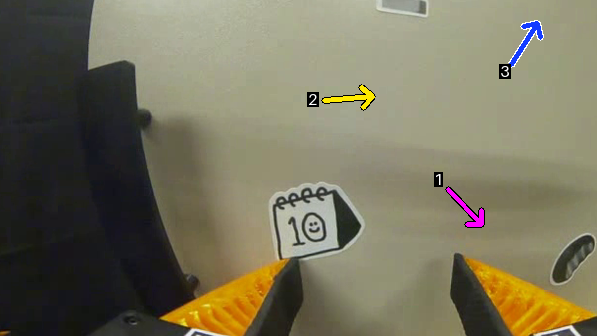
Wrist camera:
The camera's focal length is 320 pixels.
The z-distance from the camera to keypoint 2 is 14 centimetres.
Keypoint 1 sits 14 centimetres from the camera.
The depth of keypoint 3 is 13 centimetres.
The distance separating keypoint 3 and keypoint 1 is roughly 15 centimetres.
